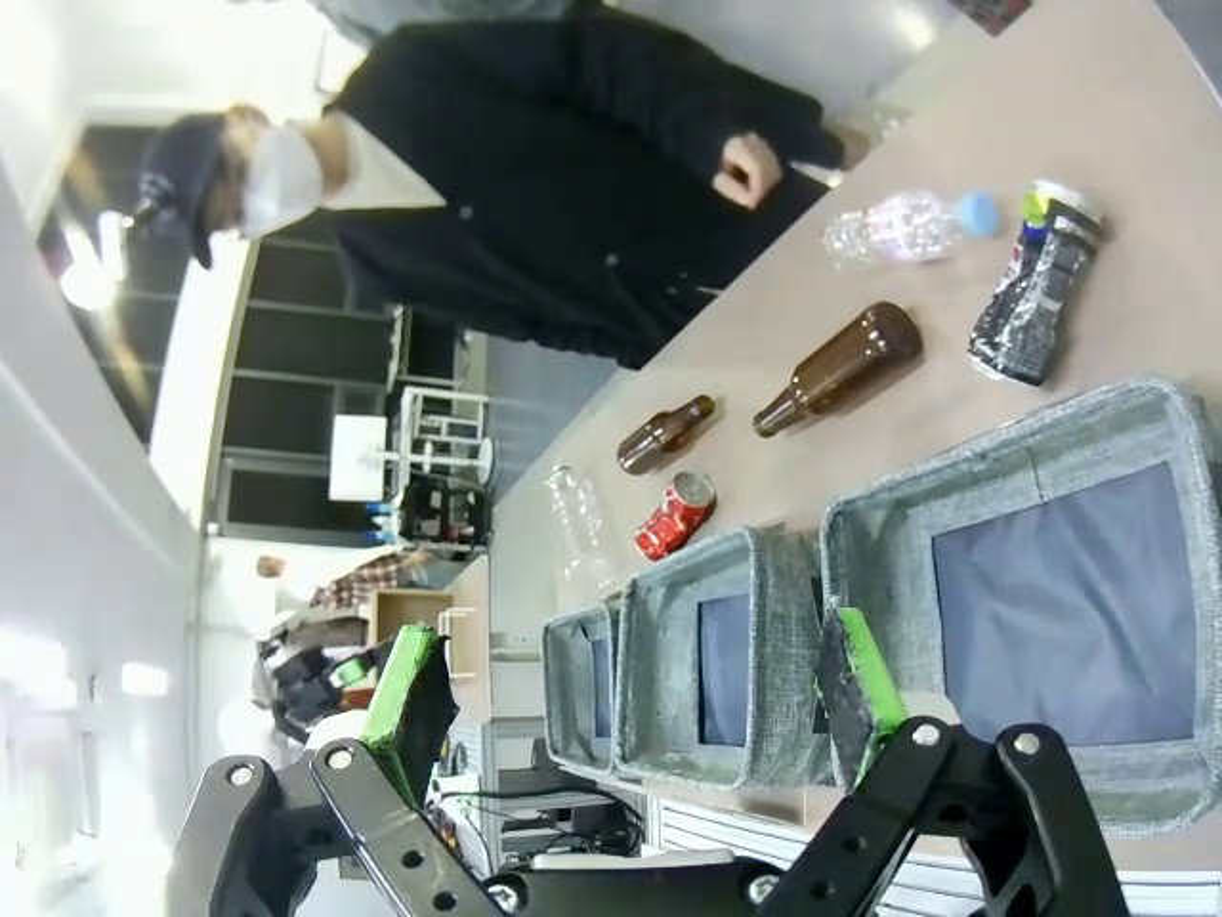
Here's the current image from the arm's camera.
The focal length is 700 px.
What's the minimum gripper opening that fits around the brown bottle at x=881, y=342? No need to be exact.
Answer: ~0.05 meters
